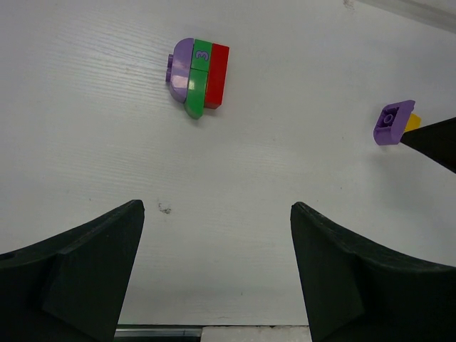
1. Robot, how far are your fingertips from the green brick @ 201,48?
The green brick @ 201,48 sits 0.206 m from the gripper's fingertips.
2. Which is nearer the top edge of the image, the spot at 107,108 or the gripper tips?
The spot at 107,108 is nearer the top of the image than the gripper tips.
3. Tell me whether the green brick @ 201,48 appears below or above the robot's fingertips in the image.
The green brick @ 201,48 appears above the robot's fingertips in the image.
